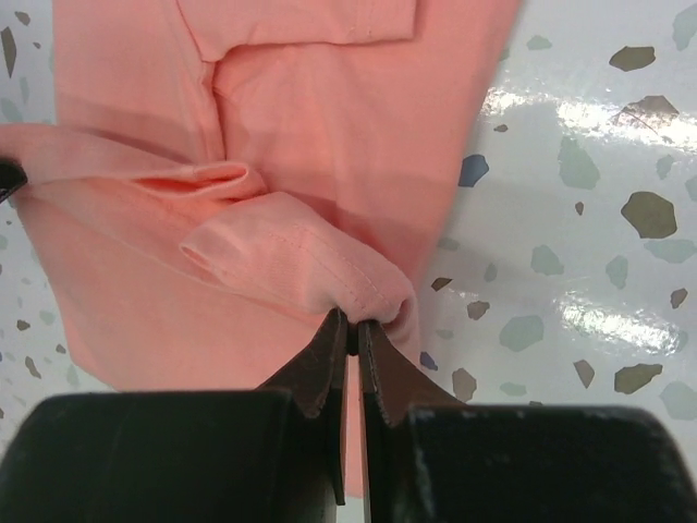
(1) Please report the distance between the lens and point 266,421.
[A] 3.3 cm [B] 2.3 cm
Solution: A
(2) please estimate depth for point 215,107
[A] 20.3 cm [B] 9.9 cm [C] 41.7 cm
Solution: A
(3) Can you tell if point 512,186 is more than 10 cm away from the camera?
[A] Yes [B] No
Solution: A
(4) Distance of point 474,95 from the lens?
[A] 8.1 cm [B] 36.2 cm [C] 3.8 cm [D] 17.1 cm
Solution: D
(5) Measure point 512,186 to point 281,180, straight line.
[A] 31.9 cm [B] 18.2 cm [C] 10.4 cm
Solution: C
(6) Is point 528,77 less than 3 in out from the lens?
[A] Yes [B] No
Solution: B
